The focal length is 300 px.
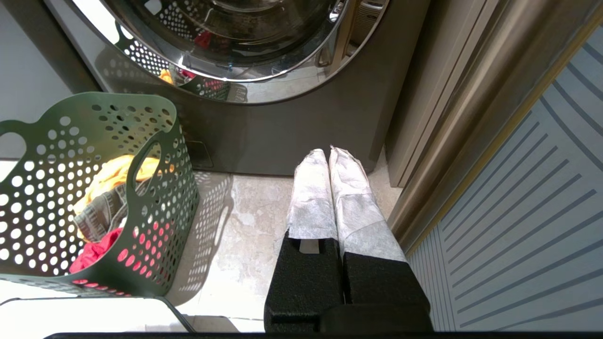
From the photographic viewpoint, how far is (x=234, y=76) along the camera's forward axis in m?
0.579

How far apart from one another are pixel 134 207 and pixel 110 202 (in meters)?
0.250

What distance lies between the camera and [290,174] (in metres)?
0.873

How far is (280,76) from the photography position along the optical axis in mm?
568

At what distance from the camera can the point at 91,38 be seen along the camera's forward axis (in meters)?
0.581

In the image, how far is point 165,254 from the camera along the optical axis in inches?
24.76

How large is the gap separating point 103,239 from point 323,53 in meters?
0.594

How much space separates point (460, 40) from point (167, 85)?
56.2 cm

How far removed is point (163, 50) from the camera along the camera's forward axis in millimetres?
551

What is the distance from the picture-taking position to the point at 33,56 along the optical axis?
0.627m

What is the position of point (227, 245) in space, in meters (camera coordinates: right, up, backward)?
(-0.189, -0.192, -0.766)

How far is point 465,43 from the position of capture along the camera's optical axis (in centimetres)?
50.3

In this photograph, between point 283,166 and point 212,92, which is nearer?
point 212,92

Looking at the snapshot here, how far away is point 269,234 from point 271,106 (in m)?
0.333

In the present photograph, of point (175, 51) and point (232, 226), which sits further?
point (232, 226)

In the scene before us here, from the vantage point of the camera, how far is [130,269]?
20.08 inches

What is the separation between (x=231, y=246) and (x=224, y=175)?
0.224 meters

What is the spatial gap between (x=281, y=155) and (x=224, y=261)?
302mm

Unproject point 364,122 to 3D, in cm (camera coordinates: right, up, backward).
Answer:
(14.3, 10.9, -69.5)

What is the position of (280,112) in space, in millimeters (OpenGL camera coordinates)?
(-48, 127, -670)

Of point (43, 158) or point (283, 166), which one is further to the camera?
point (283, 166)
